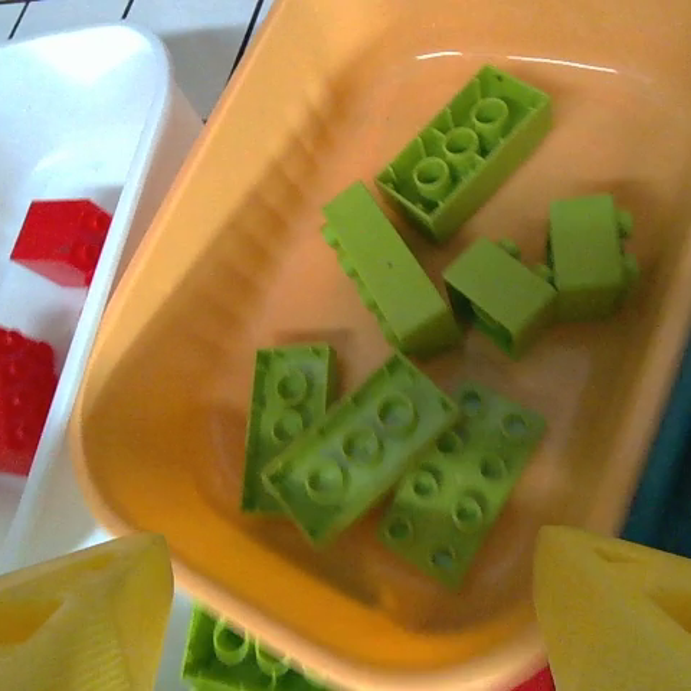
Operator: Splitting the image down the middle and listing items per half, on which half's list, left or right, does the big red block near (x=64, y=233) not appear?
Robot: right
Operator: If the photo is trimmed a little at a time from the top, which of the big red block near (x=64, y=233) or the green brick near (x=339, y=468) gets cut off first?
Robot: the big red block
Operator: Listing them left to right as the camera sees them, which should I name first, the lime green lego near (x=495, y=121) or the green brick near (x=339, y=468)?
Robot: the green brick
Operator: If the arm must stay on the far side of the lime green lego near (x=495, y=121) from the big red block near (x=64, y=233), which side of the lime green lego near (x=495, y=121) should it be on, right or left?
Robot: right
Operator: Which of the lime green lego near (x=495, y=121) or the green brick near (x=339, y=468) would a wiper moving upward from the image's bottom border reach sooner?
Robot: the green brick
